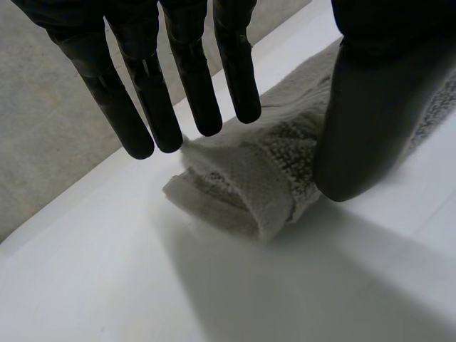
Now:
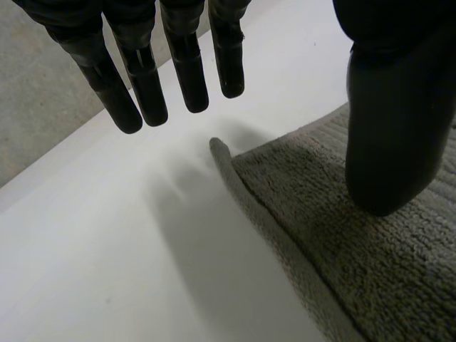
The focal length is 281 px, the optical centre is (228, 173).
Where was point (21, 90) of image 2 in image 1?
[40, 137]
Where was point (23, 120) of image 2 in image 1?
[40, 165]
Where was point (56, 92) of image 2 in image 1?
[71, 138]
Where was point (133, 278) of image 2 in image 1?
[128, 309]
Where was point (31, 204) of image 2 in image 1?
[42, 243]
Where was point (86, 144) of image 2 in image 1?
[96, 185]
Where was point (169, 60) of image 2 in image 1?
[175, 105]
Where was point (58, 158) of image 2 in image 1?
[70, 199]
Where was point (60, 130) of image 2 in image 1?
[74, 172]
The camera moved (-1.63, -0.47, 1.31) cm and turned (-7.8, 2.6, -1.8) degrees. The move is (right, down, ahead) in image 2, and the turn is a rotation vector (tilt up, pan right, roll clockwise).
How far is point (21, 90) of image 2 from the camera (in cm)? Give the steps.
Match in image 1: (40, 137)
Lens distortion: small
Corrected for the turn = (40, 137) rotated by (7.8, -2.6, 1.8) degrees = (17, 89)
Shift in x = 17 - 21 = -4 px, too small to triangulate
Estimated depth ≈ 46.1 cm
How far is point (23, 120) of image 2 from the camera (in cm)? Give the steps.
Match in image 1: (40, 165)
Lens distortion: small
Corrected for the turn = (40, 165) rotated by (7.8, -2.6, 1.8) degrees = (19, 119)
Shift in x = 19 - 23 = -4 px, too small to triangulate
Estimated depth ≈ 47.8 cm
